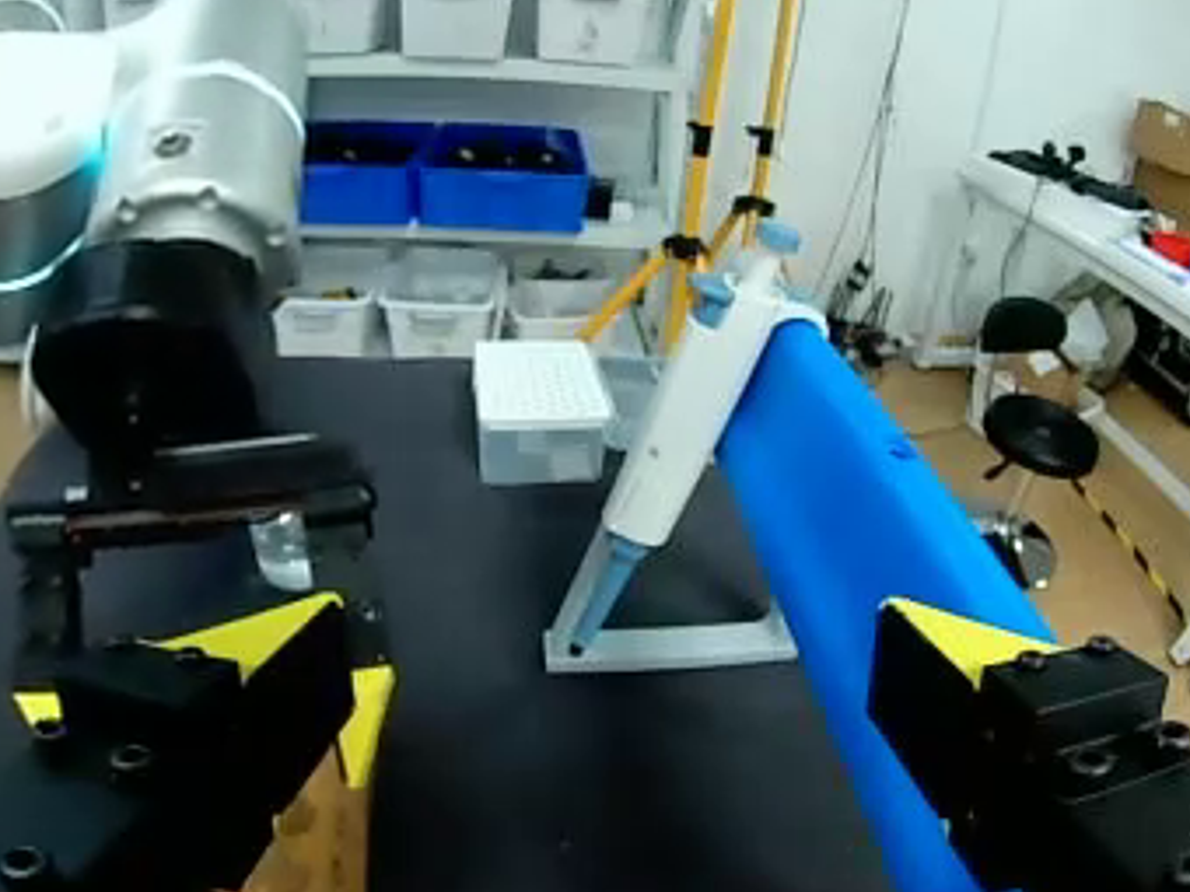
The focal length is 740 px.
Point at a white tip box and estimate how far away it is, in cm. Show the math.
Location: (540, 407)
Edges: (478, 415), (614, 409)
Apparent size = sqrt((614 - 478)**2 + (415 - 409)**2) = 136 px
Physical size ~ 10.8 cm
Distance from the camera = focal length * physical size / apparent size = 740 * 10.8 / 136 = 58.8 cm
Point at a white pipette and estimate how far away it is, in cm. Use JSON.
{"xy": [684, 414], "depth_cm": 28.7}
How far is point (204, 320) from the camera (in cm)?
17.6
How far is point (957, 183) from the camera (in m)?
2.588
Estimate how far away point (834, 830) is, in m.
0.333
